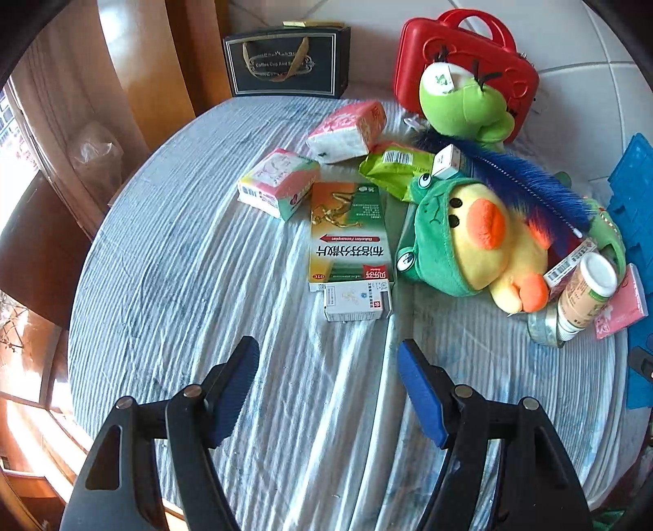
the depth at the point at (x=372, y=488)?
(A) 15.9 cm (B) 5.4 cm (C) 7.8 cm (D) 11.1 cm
A

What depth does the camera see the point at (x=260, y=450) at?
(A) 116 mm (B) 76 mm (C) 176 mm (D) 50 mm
C

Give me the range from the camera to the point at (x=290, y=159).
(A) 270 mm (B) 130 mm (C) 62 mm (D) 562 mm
A

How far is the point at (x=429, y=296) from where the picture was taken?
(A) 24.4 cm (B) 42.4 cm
A

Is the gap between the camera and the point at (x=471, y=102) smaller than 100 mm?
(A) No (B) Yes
A

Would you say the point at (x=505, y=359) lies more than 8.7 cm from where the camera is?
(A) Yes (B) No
A

